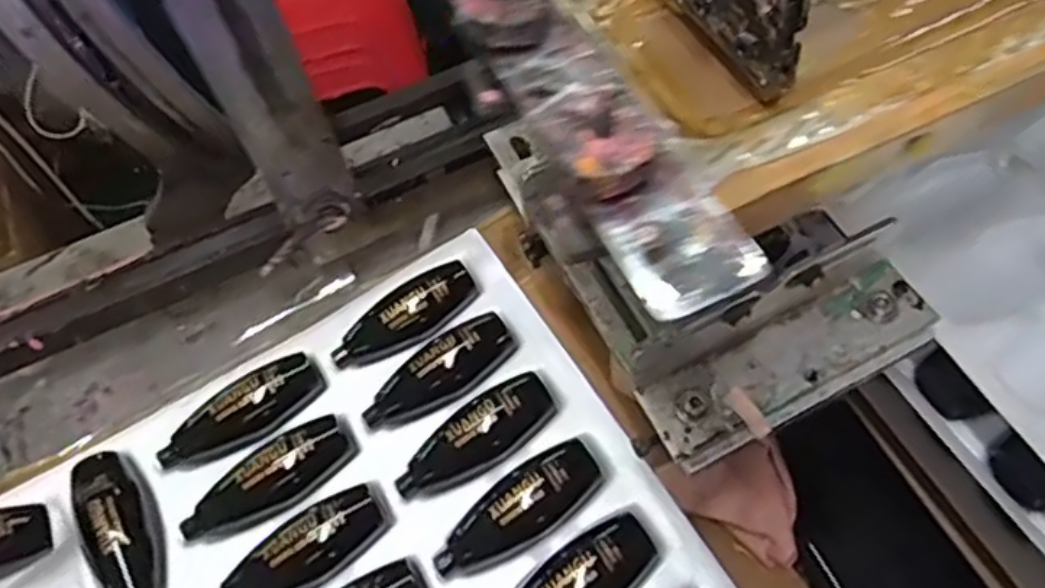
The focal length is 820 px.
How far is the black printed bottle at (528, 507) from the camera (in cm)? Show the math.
Edge pixels: (437, 570), (591, 453)
Real size ≈ 10.6 cm
Size in pixels = √((591 - 437)² + (570 - 453)²) = 193 px
Depth = focal length · real size / size in pixels = 820 · 10.6 / 193 = 45.0 cm
